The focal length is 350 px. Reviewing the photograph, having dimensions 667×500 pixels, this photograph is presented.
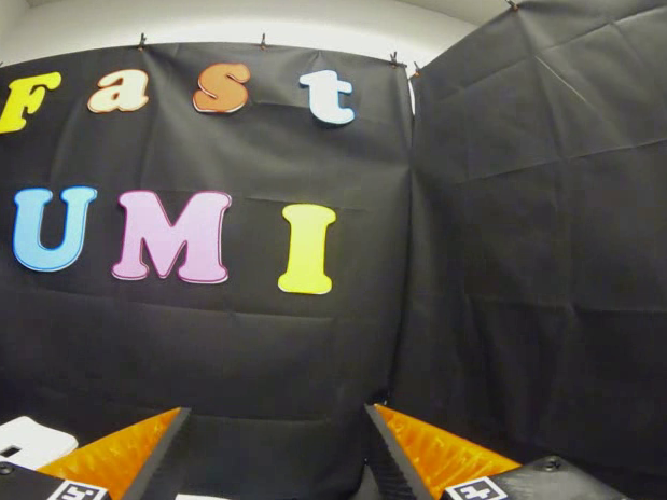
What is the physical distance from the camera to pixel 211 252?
39.73 inches

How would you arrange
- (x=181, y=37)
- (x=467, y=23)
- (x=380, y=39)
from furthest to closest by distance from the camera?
(x=467, y=23)
(x=380, y=39)
(x=181, y=37)

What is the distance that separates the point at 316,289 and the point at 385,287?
235mm

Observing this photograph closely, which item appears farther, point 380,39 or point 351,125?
point 380,39

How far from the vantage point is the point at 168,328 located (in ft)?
3.034

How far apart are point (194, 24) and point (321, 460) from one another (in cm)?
204.9

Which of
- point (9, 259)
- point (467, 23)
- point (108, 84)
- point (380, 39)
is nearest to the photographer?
point (9, 259)

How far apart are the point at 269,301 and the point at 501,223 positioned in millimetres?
708

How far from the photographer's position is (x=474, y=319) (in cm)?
91.2

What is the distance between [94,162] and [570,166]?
4.519ft

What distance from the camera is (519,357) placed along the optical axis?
0.745 meters

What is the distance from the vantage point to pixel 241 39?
3.925 feet

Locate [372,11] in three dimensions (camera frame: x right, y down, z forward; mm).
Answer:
(264, -1439, 1445)

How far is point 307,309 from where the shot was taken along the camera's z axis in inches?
41.66

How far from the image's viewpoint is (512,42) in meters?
0.776

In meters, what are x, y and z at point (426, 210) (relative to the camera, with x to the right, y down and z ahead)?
(0.315, -0.153, 1.162)

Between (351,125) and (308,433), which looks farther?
(351,125)

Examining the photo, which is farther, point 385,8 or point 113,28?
point 385,8

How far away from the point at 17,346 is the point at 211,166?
95.3 cm

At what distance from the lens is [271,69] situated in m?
1.178

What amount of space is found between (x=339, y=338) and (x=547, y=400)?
2.168 ft

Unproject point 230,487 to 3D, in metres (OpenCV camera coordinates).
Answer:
(-0.310, 0.905, 0.879)

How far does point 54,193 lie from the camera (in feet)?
2.897
